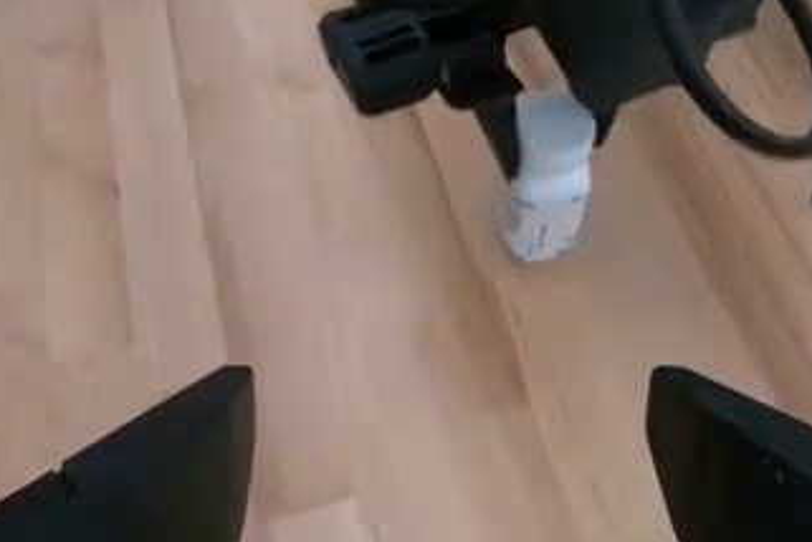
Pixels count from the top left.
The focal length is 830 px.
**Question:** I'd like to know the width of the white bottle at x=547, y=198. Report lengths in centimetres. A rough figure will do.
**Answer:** 3 centimetres

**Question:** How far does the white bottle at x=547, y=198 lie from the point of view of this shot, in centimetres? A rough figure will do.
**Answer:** 39 centimetres

